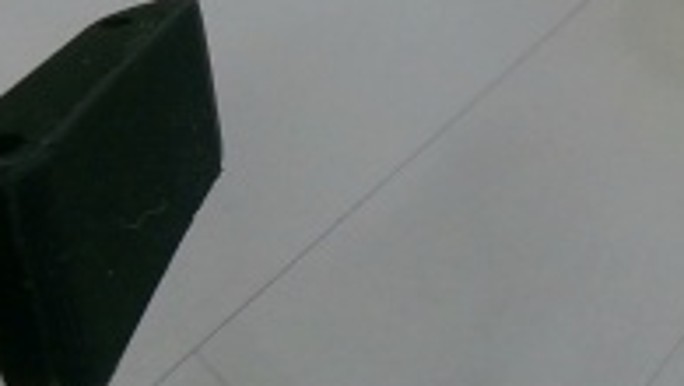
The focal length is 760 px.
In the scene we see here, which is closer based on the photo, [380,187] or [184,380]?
[184,380]

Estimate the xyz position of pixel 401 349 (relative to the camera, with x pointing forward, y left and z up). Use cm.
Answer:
(20.4, -1.6, -4.0)

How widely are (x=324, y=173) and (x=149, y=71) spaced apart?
145mm

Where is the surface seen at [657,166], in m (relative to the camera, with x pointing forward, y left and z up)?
(0.220, -0.096, 0.007)

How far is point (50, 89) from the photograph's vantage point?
0.258 feet

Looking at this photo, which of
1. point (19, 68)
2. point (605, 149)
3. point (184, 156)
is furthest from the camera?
point (19, 68)

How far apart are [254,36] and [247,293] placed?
0.088 m

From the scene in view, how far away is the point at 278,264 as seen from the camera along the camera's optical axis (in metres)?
0.218

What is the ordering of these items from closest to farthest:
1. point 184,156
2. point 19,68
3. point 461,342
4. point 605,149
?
point 184,156, point 461,342, point 605,149, point 19,68

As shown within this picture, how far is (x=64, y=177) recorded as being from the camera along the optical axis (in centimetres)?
7.3

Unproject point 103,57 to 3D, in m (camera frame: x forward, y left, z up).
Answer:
(0.083, 0.024, 0.014)

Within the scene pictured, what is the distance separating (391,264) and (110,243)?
0.140 m

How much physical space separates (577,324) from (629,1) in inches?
4.72

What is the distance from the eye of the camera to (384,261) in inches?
8.48

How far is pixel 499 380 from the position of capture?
0.197 m

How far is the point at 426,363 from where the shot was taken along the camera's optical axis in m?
0.201

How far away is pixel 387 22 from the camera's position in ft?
0.834

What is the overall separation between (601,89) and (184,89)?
0.176m

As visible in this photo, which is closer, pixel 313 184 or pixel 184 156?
pixel 184 156

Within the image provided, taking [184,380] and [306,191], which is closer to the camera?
[184,380]

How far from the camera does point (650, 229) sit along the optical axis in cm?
21.1

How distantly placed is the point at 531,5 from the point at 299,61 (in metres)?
0.081

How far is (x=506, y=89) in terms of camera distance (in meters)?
0.238
